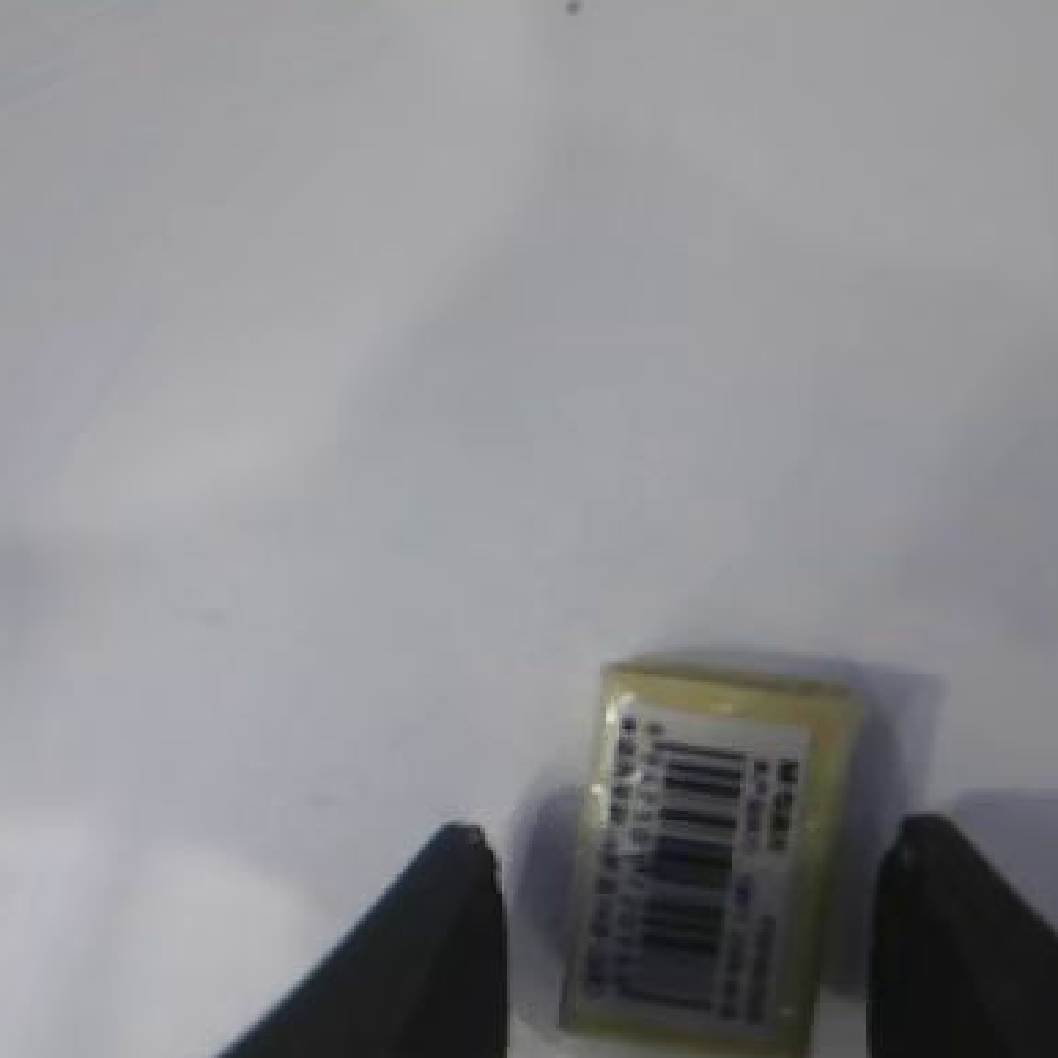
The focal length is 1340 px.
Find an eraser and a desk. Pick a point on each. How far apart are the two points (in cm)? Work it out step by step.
Eraser: pixel (714, 856), depth ≈ 10.9 cm
Desk: pixel (226, 302), depth ≈ 12.7 cm
Offset across the image ≈ 6.7 cm
Depth offset = 12.7 - 10.9 = 1.8 cm
Total distance = √(offset across the image² + depth offset²) = √(6.7² + 1.8²) = 6.9 cm
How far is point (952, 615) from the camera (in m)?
0.120
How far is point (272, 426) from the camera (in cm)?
12.7
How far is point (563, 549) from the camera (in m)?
0.124
